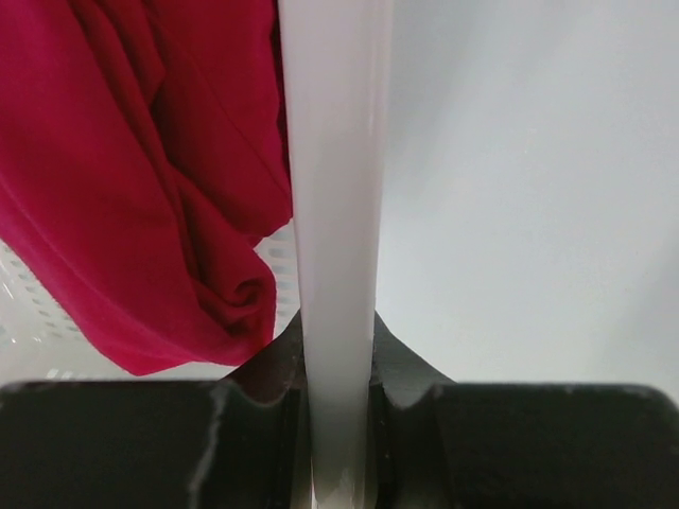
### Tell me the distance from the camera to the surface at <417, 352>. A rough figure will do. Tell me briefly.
Somewhere near 26 cm.

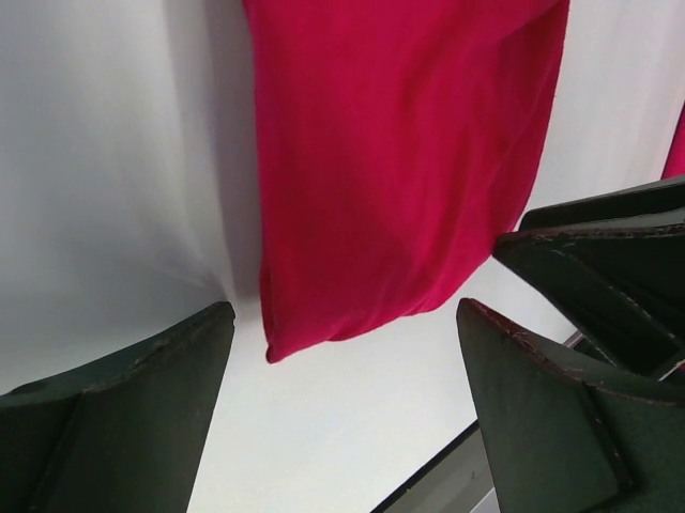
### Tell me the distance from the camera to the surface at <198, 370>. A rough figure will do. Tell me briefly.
Somewhere near 12 cm.

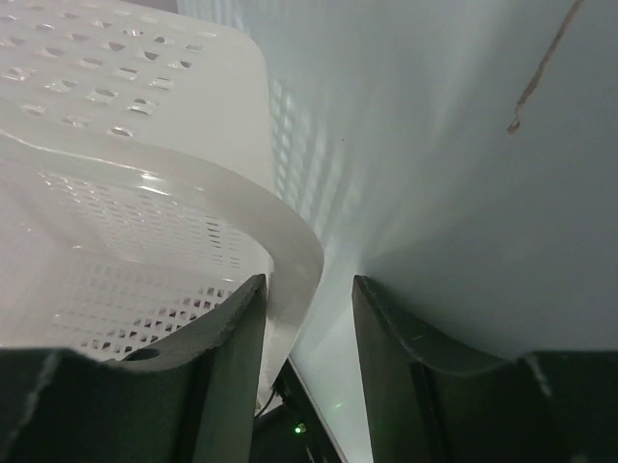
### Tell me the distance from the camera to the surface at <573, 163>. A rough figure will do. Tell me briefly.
Somewhere near 6 cm.

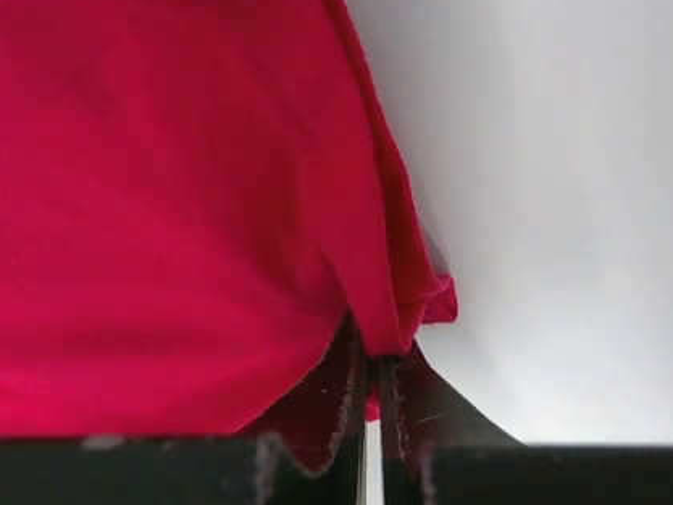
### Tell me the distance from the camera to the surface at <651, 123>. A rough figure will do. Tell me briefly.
Somewhere near 11 cm.

